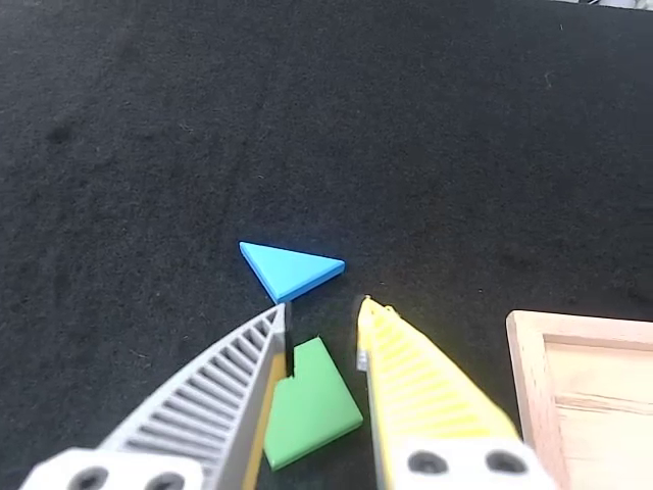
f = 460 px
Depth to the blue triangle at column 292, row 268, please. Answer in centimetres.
17.2
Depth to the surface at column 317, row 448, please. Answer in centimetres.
14.2
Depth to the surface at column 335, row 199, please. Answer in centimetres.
20.1
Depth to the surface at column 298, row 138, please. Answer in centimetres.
22.2
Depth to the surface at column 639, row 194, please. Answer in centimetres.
20.9
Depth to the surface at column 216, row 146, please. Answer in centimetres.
21.8
